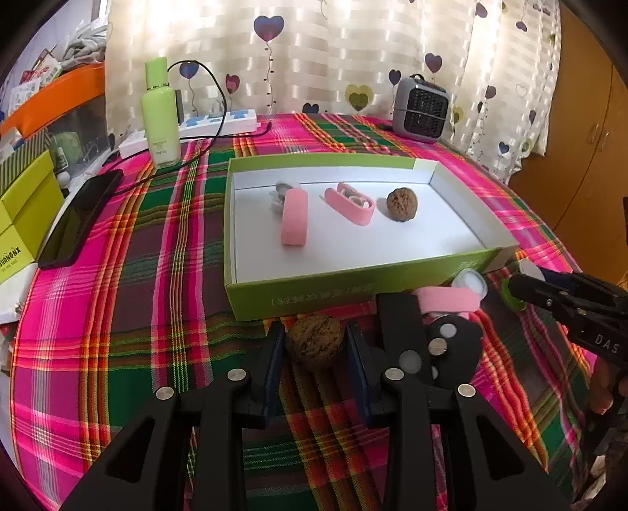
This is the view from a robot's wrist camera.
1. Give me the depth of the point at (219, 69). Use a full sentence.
The depth of the point at (219, 69) is 14.0 in.
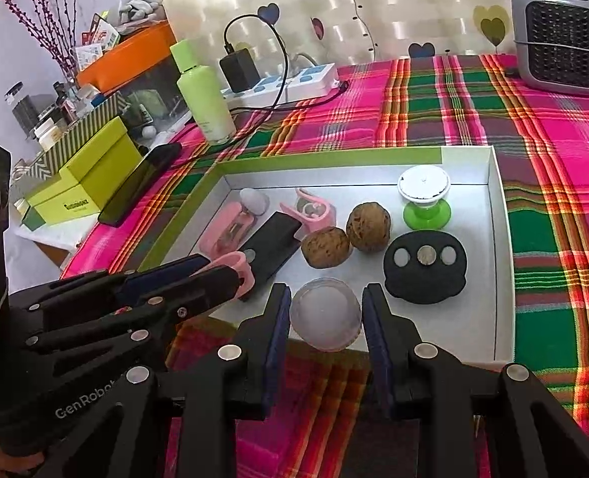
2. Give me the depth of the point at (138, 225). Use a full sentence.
The depth of the point at (138, 225) is 13.5 in.
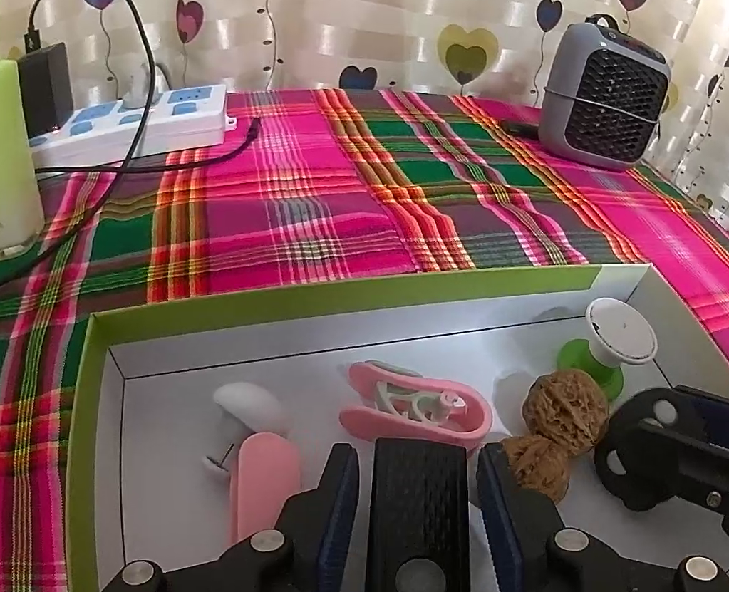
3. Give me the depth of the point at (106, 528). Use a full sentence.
The depth of the point at (106, 528) is 3.8 in.
